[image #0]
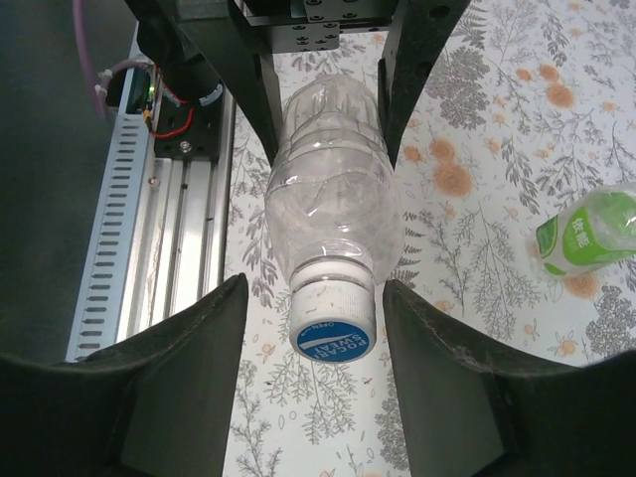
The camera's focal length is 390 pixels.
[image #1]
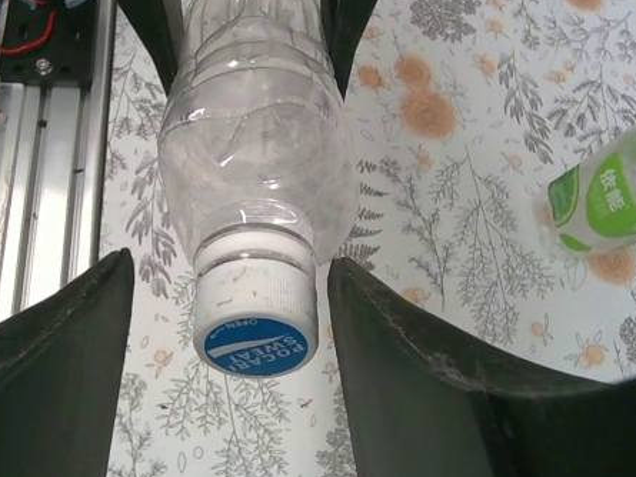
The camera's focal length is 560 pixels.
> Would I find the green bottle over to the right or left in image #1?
right
